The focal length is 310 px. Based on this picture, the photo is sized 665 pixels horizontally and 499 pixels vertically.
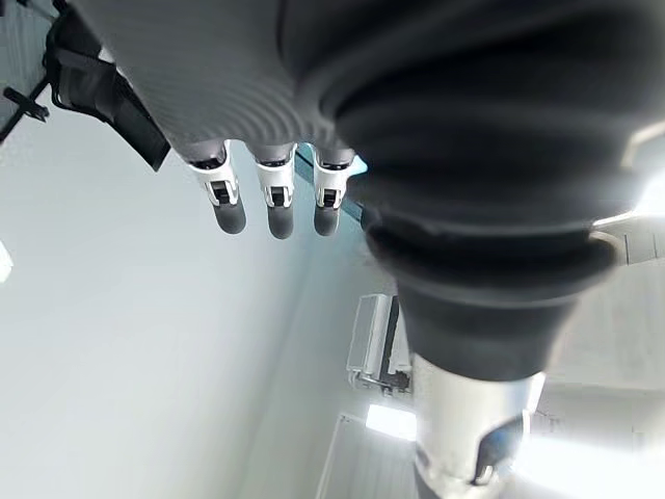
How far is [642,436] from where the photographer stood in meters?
1.228

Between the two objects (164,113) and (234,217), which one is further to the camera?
(234,217)

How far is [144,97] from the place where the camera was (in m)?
0.085

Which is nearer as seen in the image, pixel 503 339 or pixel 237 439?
pixel 503 339

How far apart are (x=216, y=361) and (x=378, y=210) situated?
1830mm

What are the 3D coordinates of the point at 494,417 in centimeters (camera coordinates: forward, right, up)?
(7.2, 3.5, -3.6)

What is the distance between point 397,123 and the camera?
0.054 meters

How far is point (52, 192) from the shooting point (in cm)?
130.4

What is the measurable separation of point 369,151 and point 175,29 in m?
0.048

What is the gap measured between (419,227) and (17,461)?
5.946 ft

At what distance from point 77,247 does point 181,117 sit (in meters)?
1.653

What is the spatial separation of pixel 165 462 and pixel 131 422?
0.256 metres

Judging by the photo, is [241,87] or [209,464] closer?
[241,87]

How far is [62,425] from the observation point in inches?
49.27

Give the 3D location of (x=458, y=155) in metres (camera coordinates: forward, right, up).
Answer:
(0.051, 0.019, 0.017)

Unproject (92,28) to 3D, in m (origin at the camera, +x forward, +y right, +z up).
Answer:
(0.067, -0.055, 0.050)

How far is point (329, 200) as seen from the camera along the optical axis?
177mm

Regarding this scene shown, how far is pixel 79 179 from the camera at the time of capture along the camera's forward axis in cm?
136.8

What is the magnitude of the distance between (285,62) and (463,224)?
0.156 feet

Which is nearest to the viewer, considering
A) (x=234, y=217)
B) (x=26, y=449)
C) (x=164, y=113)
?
(x=164, y=113)

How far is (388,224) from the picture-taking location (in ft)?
0.223

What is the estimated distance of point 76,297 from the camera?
132.0 cm

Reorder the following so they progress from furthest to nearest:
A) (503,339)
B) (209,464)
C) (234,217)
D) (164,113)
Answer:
(209,464) > (234,217) > (164,113) > (503,339)
